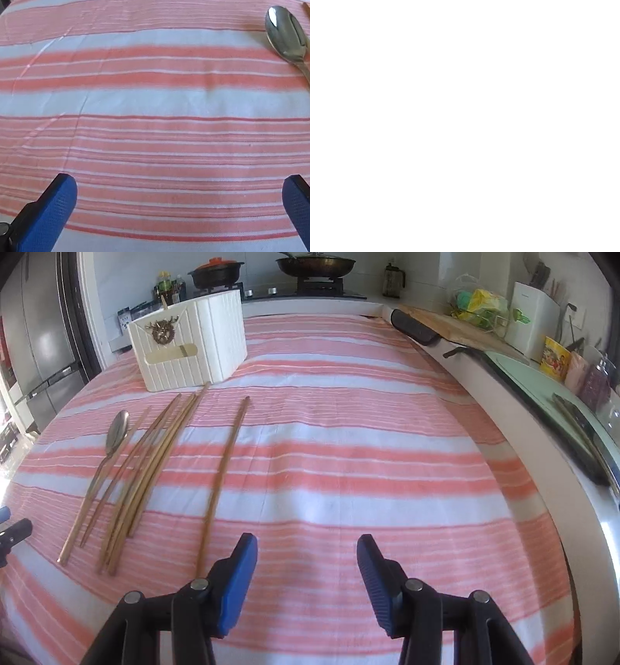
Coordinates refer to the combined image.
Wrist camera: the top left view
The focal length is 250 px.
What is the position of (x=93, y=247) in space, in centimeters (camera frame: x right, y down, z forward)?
(-3.5, 6.8, 12.4)

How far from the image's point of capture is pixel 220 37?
0.217 meters

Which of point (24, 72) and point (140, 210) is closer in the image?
point (140, 210)

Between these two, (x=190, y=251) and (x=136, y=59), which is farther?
(x=136, y=59)

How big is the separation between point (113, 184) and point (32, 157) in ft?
0.221

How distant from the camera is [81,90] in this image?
0.644 ft

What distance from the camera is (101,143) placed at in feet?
0.540

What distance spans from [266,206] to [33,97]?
19.7 cm

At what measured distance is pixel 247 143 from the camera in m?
0.153

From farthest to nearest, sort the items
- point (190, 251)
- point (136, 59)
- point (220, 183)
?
point (136, 59) → point (220, 183) → point (190, 251)

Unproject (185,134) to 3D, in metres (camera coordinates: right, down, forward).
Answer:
(0.020, 0.006, 0.162)

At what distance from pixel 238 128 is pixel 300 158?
4.7 centimetres

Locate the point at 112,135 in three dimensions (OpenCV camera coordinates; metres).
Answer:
(-0.029, 0.006, 0.168)

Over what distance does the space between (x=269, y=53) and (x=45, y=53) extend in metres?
0.222

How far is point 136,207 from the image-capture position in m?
0.136

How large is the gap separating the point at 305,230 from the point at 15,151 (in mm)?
189

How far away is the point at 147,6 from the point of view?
0.263 m

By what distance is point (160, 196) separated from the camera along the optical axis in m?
0.139

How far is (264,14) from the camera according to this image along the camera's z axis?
0.234 metres

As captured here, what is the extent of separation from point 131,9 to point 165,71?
0.117m

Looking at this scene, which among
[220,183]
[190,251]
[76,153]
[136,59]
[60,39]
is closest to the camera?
[190,251]

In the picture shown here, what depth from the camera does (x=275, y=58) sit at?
0.196 metres

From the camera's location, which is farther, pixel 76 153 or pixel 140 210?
pixel 76 153
